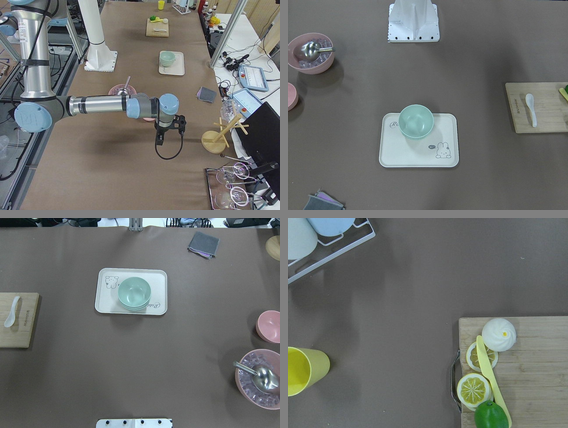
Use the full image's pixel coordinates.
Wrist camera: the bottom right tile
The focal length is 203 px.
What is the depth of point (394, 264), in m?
0.410
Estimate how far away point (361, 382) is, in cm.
39.2
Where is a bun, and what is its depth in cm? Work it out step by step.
Position in the image: (499, 334)
Opposite edges: (494, 318), (504, 350)
Size in the image = √((504 - 494)² + (350 - 318)²) = 34 px
Actual size ≈ 5.8 cm
Distance from the camera = focal length · actual size / size in the image = 203 · 5.8 / 34 = 34.6 cm
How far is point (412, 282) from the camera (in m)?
0.407
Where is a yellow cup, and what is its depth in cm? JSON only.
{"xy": [301, 371], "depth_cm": 38.3}
